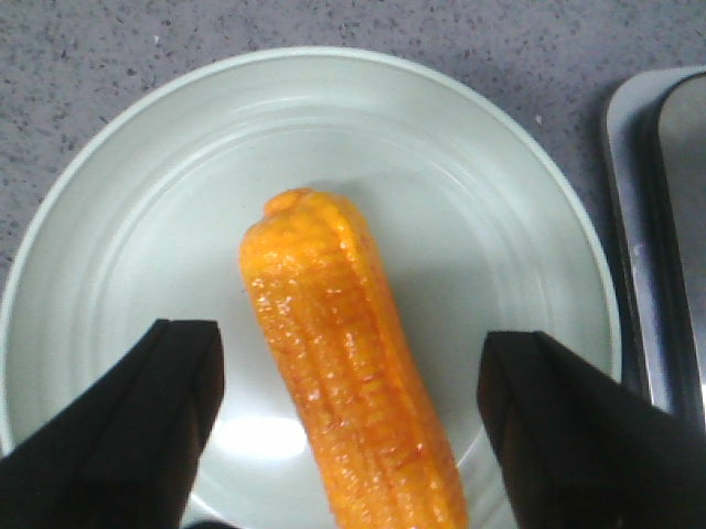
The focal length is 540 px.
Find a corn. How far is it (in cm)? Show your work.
Location: (348, 409)
Edges: (289, 391), (408, 348)
Apparent size = sqrt((408 - 289)^2 + (391 - 348)^2) = 127 px
Real size: about 3.8 cm
Depth = focal length * real size / apparent size = 540 * 3.8 / 127 = 16.2 cm
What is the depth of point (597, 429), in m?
0.079
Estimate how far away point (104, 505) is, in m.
0.067
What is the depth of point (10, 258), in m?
0.206
